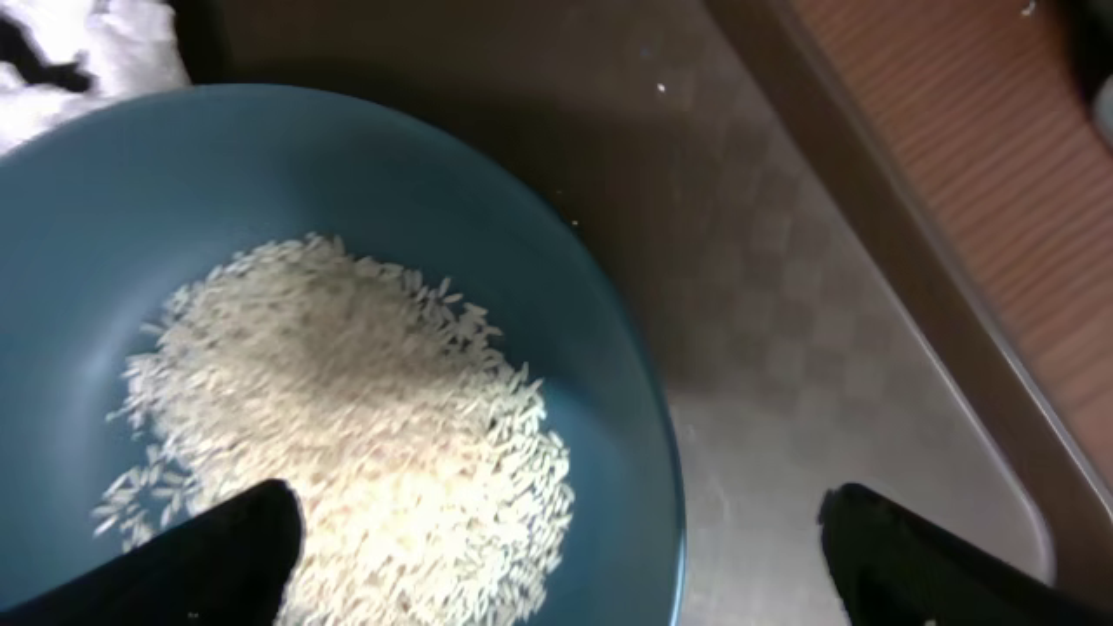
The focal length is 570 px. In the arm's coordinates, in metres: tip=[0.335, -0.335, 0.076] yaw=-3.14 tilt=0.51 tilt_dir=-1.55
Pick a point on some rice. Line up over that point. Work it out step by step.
Rice: at (326, 381)
Going straight down, the gripper lands at: (559, 441)
Error right in the image: about -0.070 m
Error up in the image: about 0.017 m
Image right, in the arm's axes = (cos(yaw), sin(yaw)) = (cos(-3.14), sin(-3.14)) = (-1.000, -0.002)
Image up, in the arm's axes = (-sin(yaw), cos(yaw)) = (0.002, -1.000)
Move = error right * image right + error up * image up = -0.070 * (-1.000, -0.002) + 0.017 * (0.002, -1.000) = (0.070, -0.017) m
New position = tip + move = (0.335, -0.335) + (0.070, -0.017) = (0.405, -0.352) m
Distance to move = sqrt(0.070^2 + (-0.017)^2) = 0.072 m
Lined up before the move (within 0.02 m)? 0.072 >= 0.02, so no
